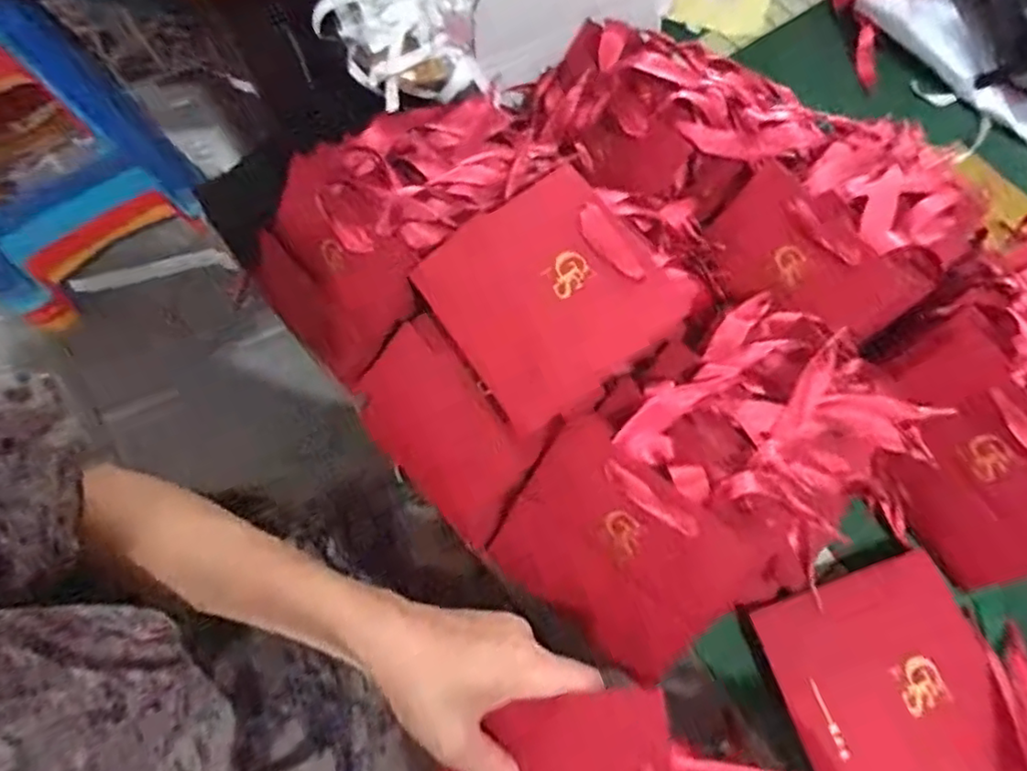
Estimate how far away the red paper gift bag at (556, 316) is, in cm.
41.4
